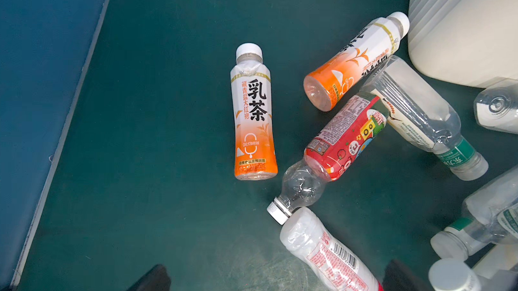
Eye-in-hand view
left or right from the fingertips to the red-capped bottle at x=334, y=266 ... right
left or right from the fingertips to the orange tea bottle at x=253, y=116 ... left
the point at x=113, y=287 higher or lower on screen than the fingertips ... lower
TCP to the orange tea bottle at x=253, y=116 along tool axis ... 22 centimeters
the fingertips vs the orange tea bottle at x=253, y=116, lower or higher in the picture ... lower
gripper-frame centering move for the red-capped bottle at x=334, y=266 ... right by 8 centimeters / down by 16 centimeters
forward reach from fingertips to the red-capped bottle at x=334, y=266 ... 11 centimeters
